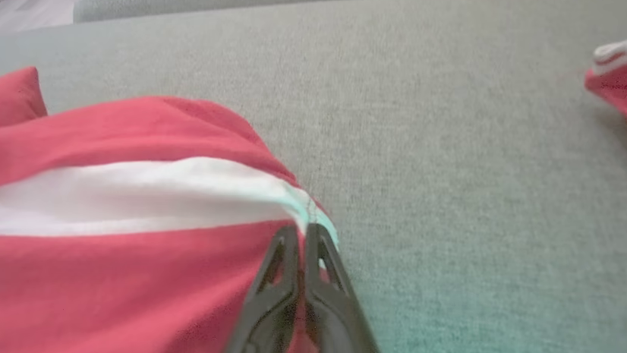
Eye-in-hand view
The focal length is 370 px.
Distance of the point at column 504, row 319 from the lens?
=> 4.5 inches
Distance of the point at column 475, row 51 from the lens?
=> 8.6 inches
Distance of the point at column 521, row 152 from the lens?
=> 6.3 inches
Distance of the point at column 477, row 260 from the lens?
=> 5.1 inches
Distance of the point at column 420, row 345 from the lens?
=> 4.4 inches
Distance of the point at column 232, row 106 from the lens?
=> 8.0 inches
